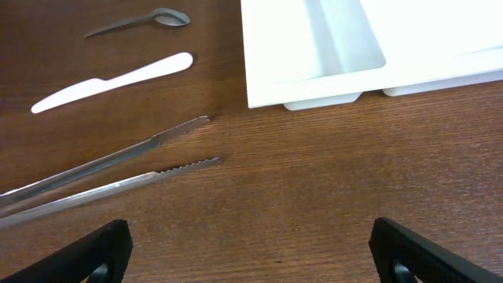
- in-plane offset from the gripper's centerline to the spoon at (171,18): left 92 mm, up 72 mm
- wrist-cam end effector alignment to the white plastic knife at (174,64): left 79 mm, up 30 mm
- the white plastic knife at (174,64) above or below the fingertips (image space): above
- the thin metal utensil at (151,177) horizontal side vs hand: left
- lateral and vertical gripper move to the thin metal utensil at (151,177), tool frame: left 80 mm, down 42 mm
